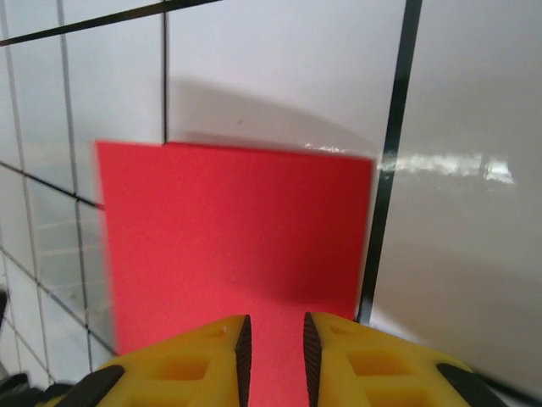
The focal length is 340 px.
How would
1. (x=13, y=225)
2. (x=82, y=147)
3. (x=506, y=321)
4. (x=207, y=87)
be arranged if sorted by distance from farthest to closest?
(x=13, y=225) > (x=82, y=147) > (x=207, y=87) > (x=506, y=321)

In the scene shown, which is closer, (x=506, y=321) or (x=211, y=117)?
(x=506, y=321)

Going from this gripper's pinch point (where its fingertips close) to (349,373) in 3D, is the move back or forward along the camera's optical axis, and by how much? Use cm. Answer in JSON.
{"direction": "back", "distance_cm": 3.3}

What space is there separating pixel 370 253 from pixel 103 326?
0.20 meters

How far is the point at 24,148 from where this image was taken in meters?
0.27

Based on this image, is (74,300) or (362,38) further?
(74,300)

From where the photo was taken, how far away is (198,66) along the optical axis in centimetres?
12.8

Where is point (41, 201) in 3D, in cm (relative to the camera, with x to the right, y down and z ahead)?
(-18.0, -0.5, 26.1)

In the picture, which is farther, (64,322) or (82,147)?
(64,322)

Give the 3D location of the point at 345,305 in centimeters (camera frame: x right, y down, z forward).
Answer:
(2.3, 3.1, 10.4)

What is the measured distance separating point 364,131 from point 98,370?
8.4 cm

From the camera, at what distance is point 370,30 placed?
8.7 centimetres

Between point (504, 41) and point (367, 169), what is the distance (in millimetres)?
41

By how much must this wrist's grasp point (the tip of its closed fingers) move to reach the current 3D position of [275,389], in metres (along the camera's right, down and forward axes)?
(0.000, 0.036, 0.036)

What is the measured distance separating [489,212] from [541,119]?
0.071 feet

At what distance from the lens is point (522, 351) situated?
0.08 metres

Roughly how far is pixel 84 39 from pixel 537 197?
21.1 cm

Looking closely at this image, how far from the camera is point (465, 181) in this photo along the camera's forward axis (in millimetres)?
79

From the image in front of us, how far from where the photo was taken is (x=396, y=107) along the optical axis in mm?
86

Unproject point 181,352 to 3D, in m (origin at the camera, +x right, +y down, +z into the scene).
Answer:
(-0.019, 0.031, 0.070)

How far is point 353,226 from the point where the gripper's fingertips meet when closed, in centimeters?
3.7

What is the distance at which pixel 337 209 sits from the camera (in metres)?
0.10

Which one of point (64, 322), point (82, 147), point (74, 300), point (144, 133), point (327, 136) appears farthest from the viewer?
point (64, 322)

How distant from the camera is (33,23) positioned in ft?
0.70

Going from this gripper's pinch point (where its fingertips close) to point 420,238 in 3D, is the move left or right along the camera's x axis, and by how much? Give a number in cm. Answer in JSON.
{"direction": "right", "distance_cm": 3.7}

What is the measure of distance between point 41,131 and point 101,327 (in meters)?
0.15

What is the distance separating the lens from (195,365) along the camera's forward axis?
0.07m
